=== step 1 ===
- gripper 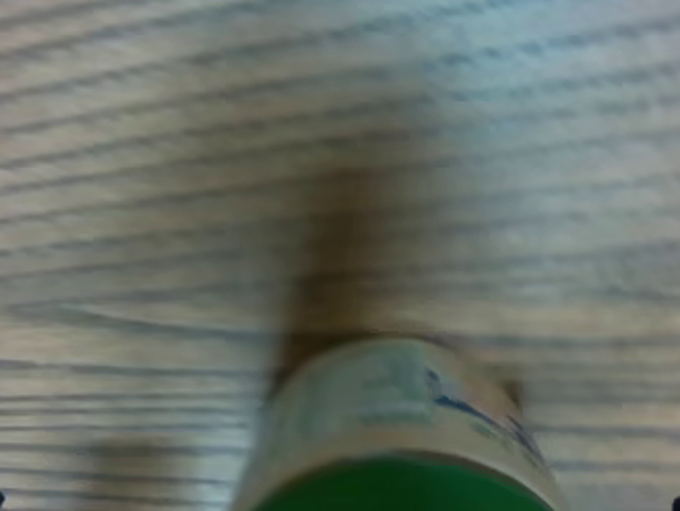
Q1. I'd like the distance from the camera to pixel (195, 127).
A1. Approximately 6.0 inches

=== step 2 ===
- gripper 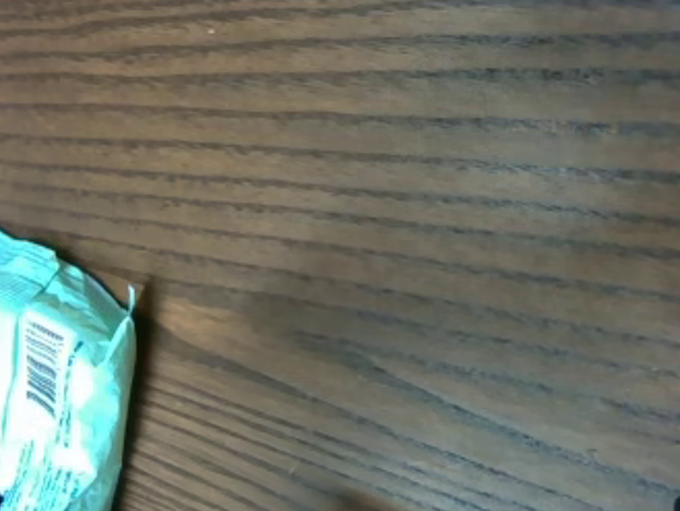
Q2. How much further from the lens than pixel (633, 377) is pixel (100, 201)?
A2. Approximately 1.7 inches

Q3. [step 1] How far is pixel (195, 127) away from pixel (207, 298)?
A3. Approximately 1.6 inches

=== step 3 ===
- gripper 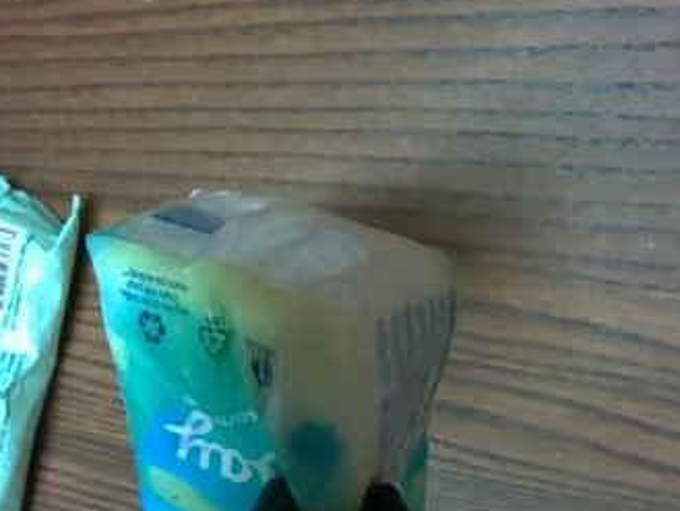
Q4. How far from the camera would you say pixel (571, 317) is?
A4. Approximately 7.1 inches

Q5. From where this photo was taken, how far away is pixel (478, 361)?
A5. Approximately 7.3 inches

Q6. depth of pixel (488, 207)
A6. Approximately 7.2 inches

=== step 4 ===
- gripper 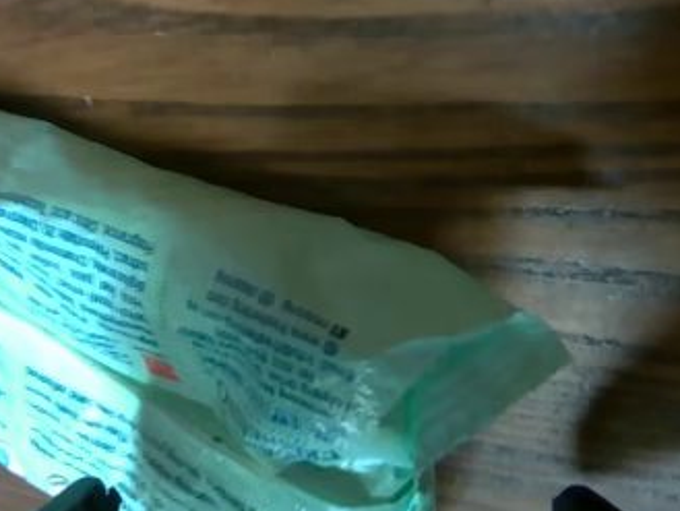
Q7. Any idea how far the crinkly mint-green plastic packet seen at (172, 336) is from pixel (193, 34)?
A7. Approximately 1.6 inches

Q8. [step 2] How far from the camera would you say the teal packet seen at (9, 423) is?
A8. Approximately 6.9 inches

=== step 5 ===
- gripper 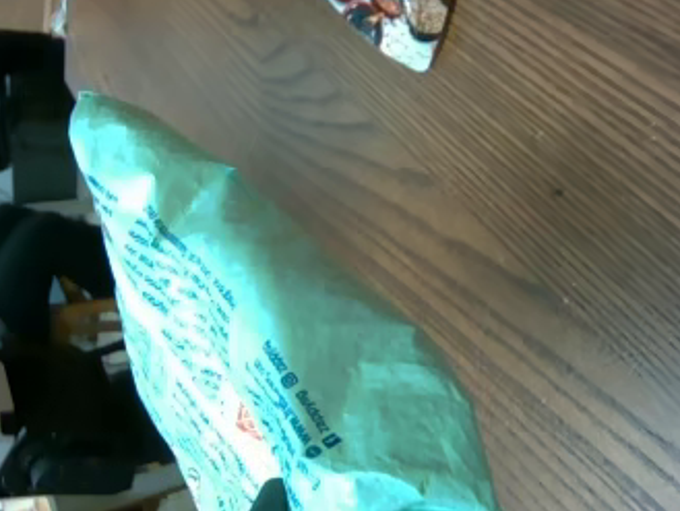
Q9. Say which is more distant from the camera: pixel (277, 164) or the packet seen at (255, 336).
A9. Pixel (277, 164)

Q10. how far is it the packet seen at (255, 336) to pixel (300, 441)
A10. Approximately 0.7 inches

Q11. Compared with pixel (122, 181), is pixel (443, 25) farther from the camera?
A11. Yes

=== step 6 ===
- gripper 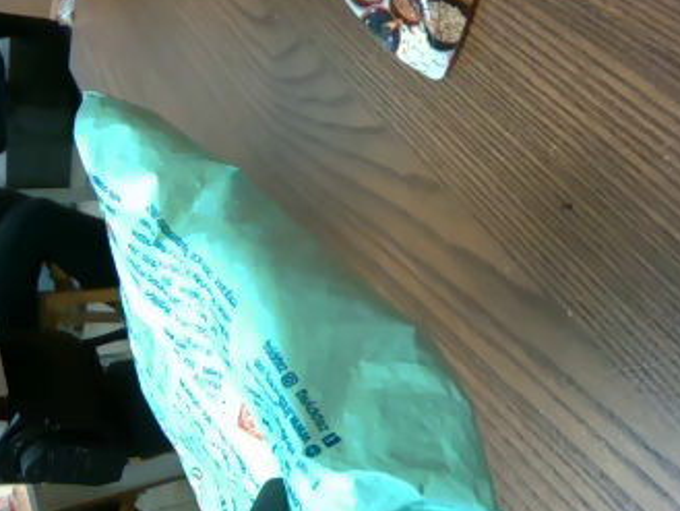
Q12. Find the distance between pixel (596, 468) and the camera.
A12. Approximately 9.1 inches

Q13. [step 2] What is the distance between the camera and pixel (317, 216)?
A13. Approximately 5.8 inches

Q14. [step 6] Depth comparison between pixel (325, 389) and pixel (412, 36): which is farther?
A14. Pixel (412, 36)

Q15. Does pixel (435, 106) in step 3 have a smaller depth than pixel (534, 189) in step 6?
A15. Yes

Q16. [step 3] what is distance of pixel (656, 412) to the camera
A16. Approximately 6.9 inches

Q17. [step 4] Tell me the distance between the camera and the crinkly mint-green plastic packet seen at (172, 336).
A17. Approximately 3.3 inches

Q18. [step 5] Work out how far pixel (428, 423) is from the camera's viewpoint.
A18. Approximately 3.2 inches

